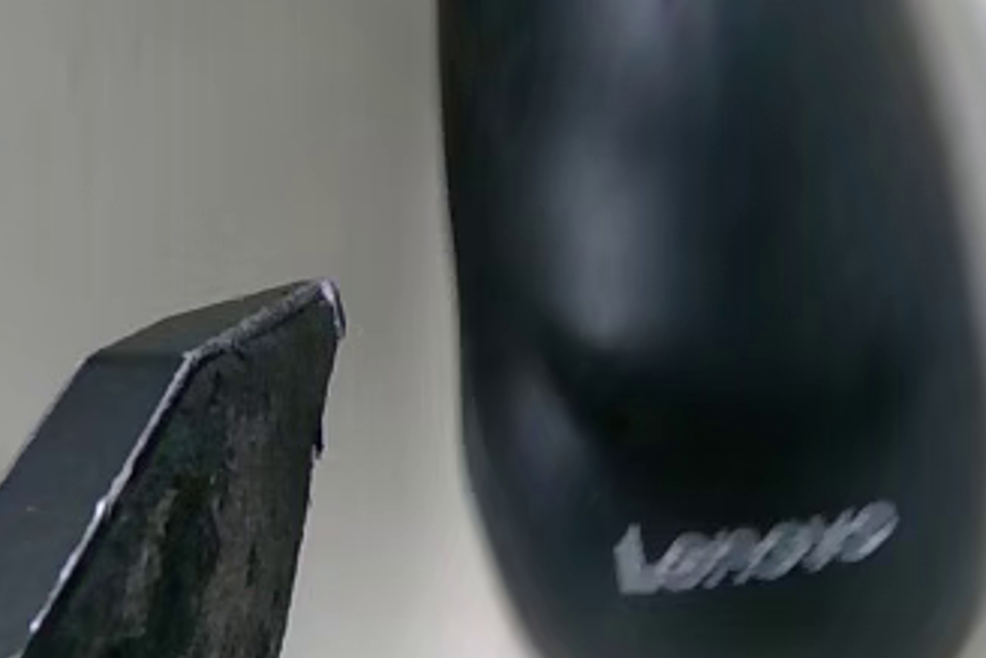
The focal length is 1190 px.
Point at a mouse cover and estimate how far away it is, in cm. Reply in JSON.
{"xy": [704, 286], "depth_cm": 12.0}
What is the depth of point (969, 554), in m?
0.123
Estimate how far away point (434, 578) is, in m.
0.140
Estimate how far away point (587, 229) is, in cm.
12.6
